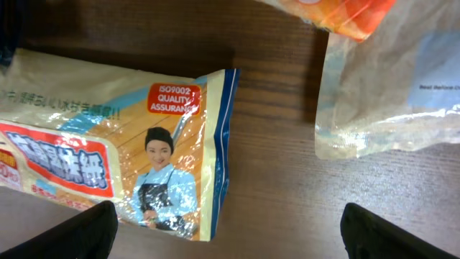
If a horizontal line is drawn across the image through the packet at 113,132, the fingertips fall below it.
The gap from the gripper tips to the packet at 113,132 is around 8.5 cm.
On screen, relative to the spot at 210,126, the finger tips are lower.
